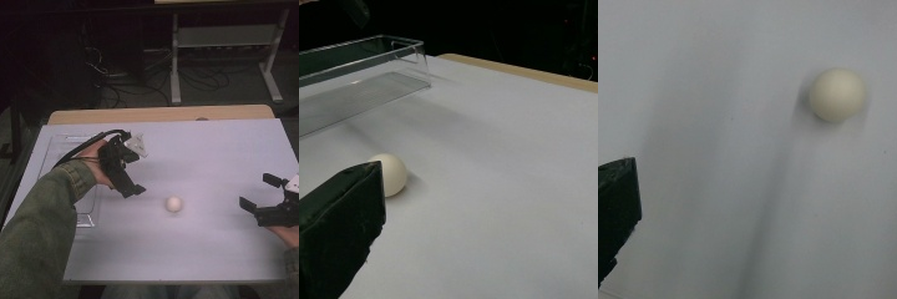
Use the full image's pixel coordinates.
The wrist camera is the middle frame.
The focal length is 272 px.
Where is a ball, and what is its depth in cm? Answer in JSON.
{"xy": [389, 174], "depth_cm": 23.8}
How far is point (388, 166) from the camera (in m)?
0.238
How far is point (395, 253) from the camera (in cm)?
20.4
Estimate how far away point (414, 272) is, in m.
0.190
